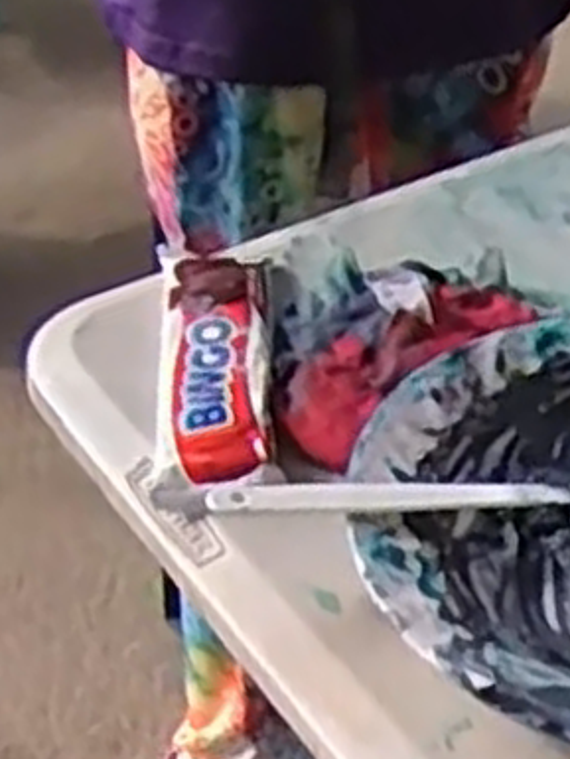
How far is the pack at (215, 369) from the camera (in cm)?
59.6
